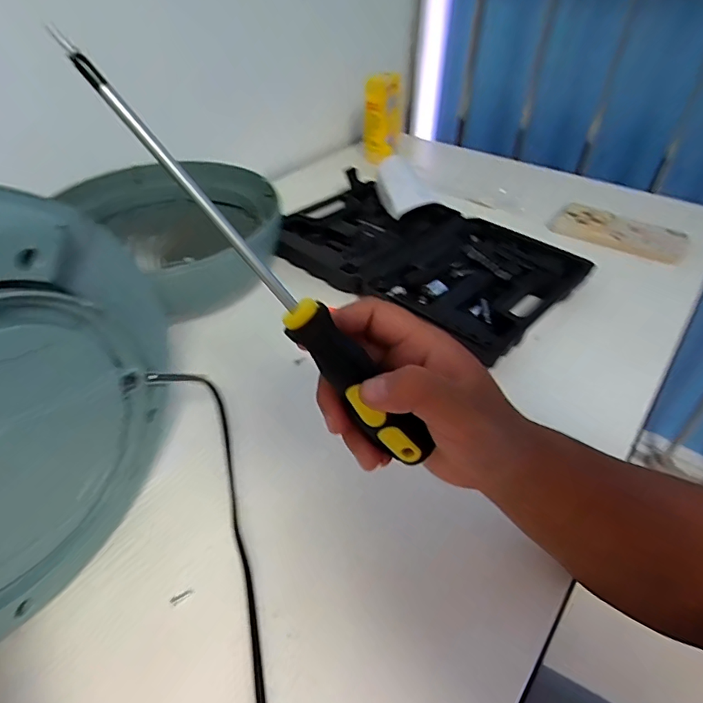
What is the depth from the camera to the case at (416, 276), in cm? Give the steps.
Opposite edges: (286, 216), (540, 316)
Actual size parallel to the image plane ≈ 32.3 cm
Size in the image = √((540 − 286)² + (316 − 216)²) = 273 px
Focal length ≈ 480 px
Depth = focal length × actual size ÷ size in the image = 480 × 32.3 ÷ 273 = 56.8 cm
